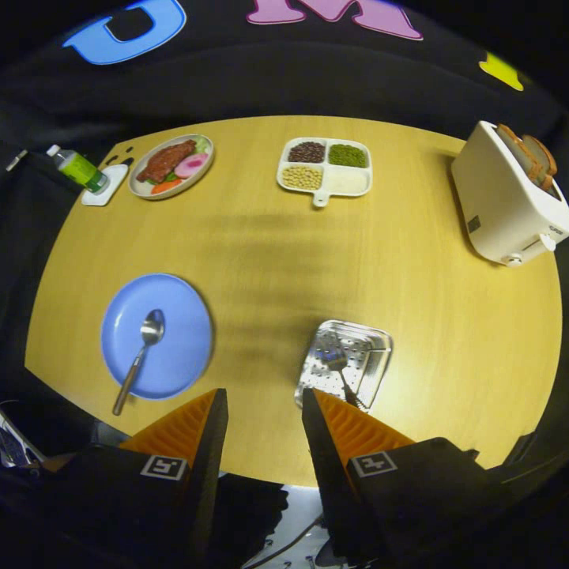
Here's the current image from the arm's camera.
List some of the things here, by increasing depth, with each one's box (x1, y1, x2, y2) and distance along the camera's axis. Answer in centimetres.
1. blue plate: [101, 273, 212, 400], 35.3 cm
2. metal spoon: [112, 309, 164, 416], 36.8 cm
3. white divided tray: [277, 138, 372, 208], 37.6 cm
4. green bottle: [47, 145, 108, 194], 39.8 cm
5. plate of food: [129, 134, 214, 200], 46.3 cm
6. white coaster: [81, 164, 129, 206], 52.9 cm

